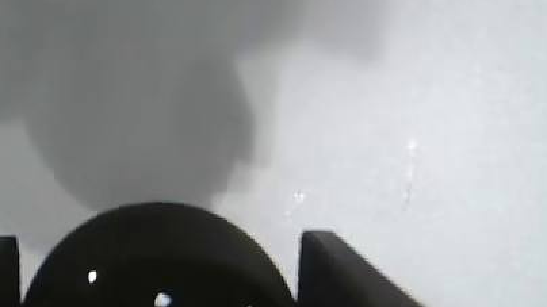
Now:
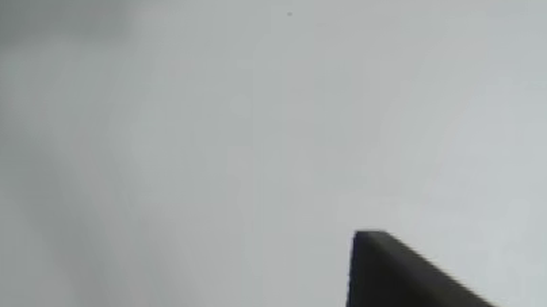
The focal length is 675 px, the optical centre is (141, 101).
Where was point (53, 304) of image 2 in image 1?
out of view
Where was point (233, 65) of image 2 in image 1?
out of view
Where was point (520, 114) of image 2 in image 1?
out of view
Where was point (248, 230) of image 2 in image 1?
out of view
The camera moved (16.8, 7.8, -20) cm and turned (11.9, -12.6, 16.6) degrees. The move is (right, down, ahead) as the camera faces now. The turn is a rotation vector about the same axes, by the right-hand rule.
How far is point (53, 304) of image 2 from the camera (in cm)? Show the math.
In image 1: out of view, so can't triangulate
Estimated depth ≈ 37.1 cm
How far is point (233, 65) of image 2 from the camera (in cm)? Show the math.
In image 1: out of view, so can't triangulate
Estimated depth ≈ 33.2 cm
